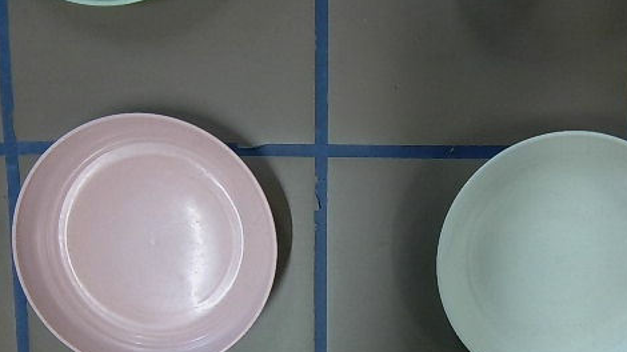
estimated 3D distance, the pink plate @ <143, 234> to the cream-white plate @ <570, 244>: 13.4in
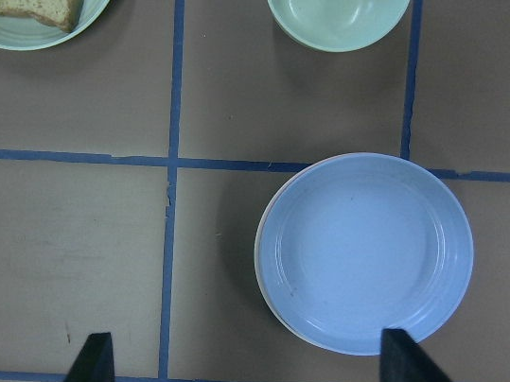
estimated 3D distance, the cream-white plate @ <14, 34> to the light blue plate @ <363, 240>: 16.4in
